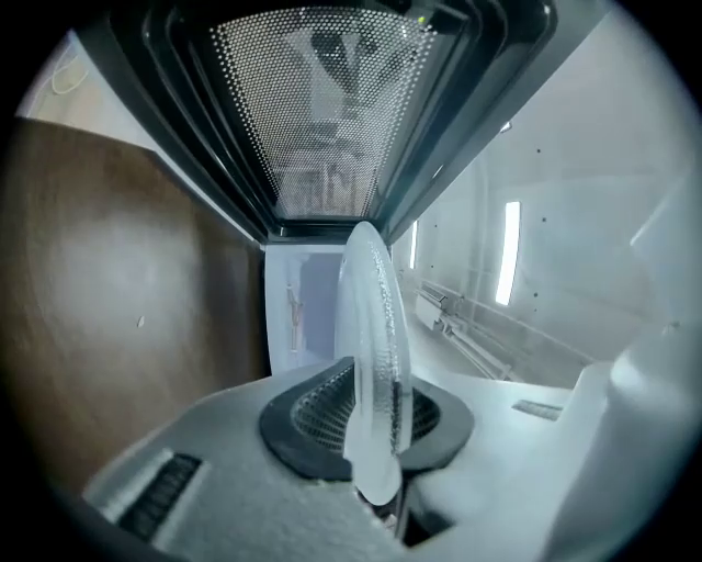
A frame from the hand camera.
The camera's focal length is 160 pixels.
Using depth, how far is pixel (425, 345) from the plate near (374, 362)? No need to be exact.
3.4 meters
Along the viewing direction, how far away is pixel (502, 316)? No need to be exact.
2.0 meters
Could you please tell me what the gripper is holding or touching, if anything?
A clear, round glass-like plate
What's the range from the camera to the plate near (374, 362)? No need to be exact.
0.1 meters
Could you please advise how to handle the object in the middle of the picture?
Grip it gently but securely and avoid knocking its edge, as it may be breakable.
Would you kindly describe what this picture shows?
A wide-angle view from a gripper shows a clear round plate seen nearly edge-on, with a dark-framed perforated mesh panel above, a brown surface to the left and a shiny pale metallic surface to the right.
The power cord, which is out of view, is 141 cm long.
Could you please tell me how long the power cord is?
141 cm
